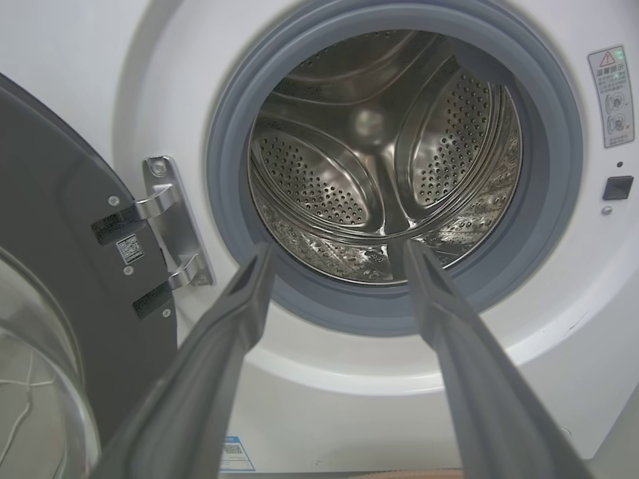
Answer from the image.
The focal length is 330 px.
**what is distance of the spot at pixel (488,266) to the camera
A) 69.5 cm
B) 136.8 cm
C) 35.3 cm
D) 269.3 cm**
C) 35.3 cm

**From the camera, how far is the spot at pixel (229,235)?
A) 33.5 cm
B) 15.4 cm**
A) 33.5 cm

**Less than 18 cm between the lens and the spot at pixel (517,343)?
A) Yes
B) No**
B) No

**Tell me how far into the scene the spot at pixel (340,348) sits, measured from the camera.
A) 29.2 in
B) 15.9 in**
B) 15.9 in

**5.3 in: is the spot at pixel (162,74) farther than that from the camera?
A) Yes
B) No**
A) Yes

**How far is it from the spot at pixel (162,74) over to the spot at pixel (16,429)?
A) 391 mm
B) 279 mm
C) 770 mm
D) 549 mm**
B) 279 mm

